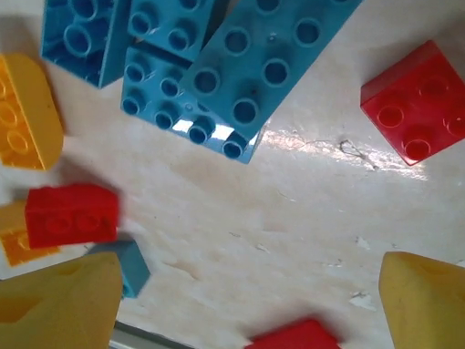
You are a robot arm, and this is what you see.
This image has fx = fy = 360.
### If someone slid the yellow lego at <15, 111> farther out on the gripper's same side, would it move left or right as seen by the camera?
left

### If this photo were cropped to just its left half, would most of the red lego at <427, 101> survive the crop?
no

### If the box drawn around the red brick at <298, 334> is expanded until it covers the red lego at <427, 101> too, which vertical edge of the box stays where it was, the left or right one?
left

### Is it correct to say that the red lego at <427, 101> sits farther from the camera than the red brick at <298, 334>?
no

### To give the yellow lego at <15, 111> more sideways clearance from the red brick at <298, 334>, which way should the yellow lego at <15, 111> be slid in the image, right or left?
left

